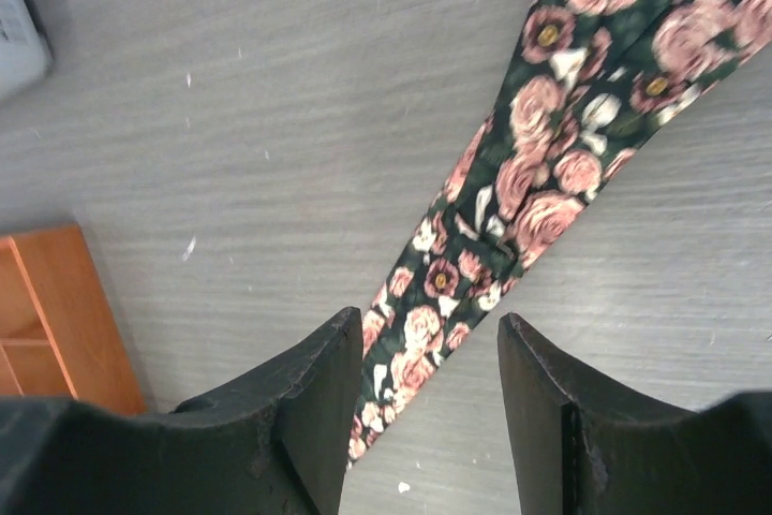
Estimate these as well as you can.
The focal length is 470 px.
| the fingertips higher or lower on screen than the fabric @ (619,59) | Lower |
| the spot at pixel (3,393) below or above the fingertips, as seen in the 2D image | Below |
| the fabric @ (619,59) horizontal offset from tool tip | Right 8.4 cm |
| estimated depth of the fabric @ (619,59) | 20.4 cm |
